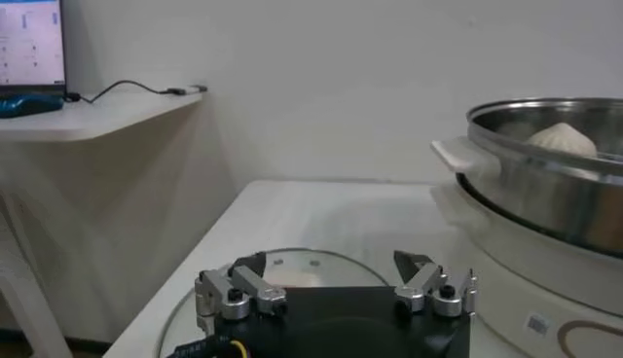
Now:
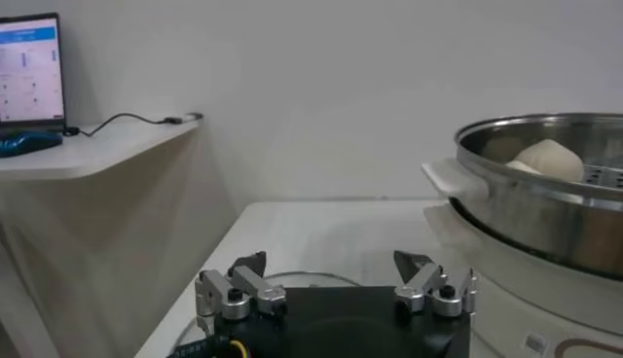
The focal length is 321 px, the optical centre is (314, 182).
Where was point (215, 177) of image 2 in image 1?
[217, 152]
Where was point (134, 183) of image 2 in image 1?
[135, 155]
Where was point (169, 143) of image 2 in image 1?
[172, 115]
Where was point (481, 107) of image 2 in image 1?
[492, 92]
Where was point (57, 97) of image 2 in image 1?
[58, 62]
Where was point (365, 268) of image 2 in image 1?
[366, 248]
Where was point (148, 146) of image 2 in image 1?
[150, 114]
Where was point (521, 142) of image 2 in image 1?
[533, 126]
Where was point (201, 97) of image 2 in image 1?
[205, 69]
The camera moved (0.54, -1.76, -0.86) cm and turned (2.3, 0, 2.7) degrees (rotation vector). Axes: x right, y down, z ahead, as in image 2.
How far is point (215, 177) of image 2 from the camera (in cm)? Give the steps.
Same point in image 1: (217, 152)
Lens distortion: small
With the camera's turn undone = (217, 152) rotated by (-2.3, 0, -2.7) degrees = (216, 170)
Shift in y = 170 - 177 = -7 px, too small to triangulate
Depth ≈ 78.5 cm
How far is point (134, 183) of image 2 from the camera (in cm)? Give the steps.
Same point in image 1: (135, 155)
Lens distortion: small
With the camera's turn undone = (135, 155) rotated by (-2.3, 0, -2.7) degrees = (135, 176)
Shift in y = 176 - 183 = -7 px, too small to triangulate
Depth ≈ 82.4 cm
